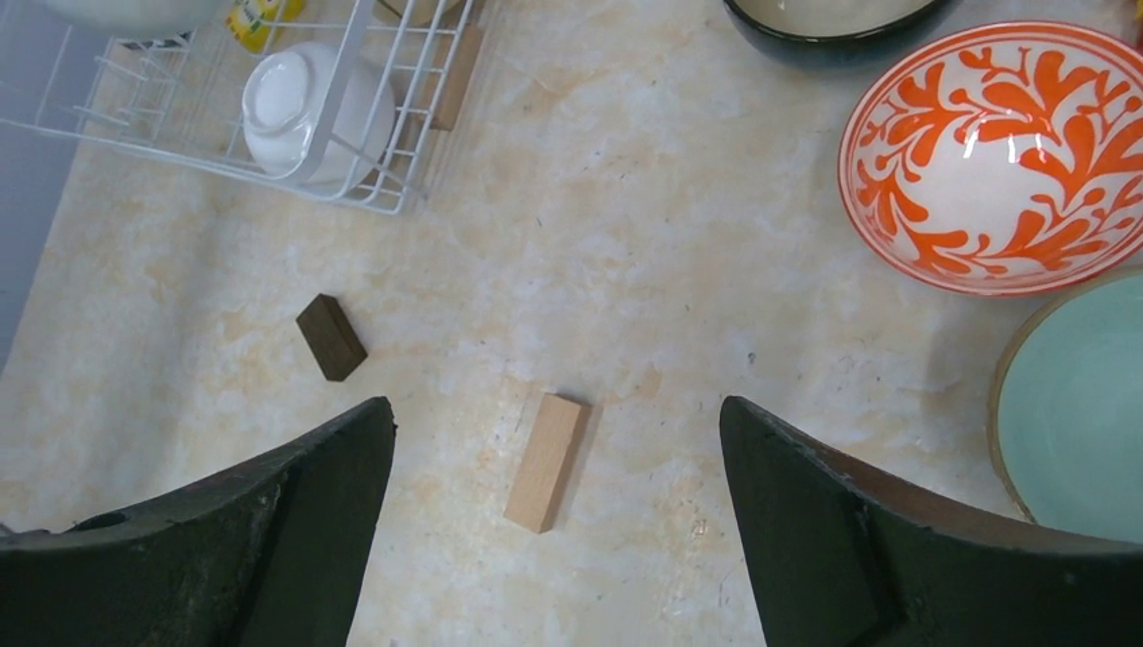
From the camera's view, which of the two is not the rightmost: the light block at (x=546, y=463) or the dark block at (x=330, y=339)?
the dark block
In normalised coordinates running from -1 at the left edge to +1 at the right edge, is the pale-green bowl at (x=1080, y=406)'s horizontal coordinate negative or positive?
positive
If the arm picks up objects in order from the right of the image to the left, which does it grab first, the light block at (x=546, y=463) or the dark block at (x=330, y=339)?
the light block
